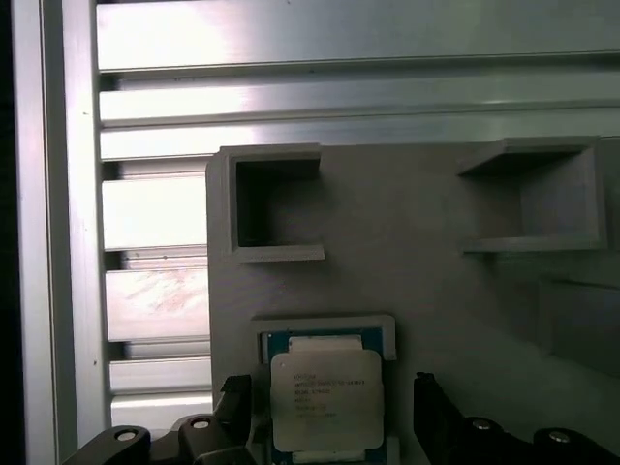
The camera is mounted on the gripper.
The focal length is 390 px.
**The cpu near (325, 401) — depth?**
146 mm.

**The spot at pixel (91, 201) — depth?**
169 mm.

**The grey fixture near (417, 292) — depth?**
164 mm.

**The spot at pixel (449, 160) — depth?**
166 mm.

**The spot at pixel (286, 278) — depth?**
163 mm.

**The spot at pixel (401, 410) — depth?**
162 mm.

